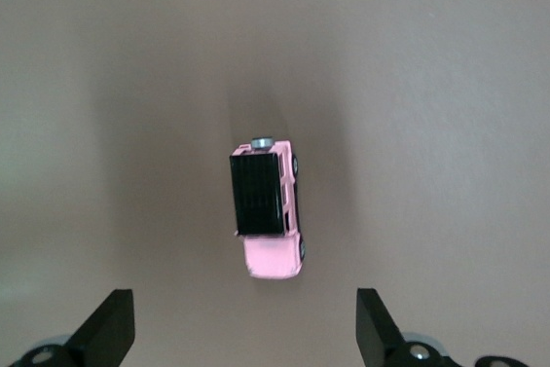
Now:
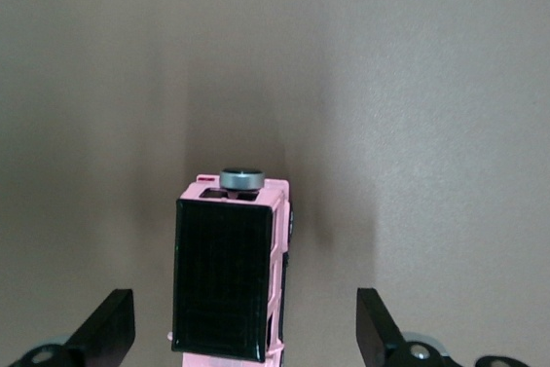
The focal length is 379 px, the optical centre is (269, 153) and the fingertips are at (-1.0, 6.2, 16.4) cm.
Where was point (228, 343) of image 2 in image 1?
[265, 227]
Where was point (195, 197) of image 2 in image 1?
[238, 154]
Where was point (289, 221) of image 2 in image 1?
[293, 163]
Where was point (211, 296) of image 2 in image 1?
[252, 203]
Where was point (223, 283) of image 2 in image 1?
[258, 193]
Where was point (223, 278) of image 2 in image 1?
[257, 190]
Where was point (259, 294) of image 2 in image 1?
[277, 198]
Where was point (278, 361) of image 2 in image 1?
[298, 243]
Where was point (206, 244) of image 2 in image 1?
[247, 175]
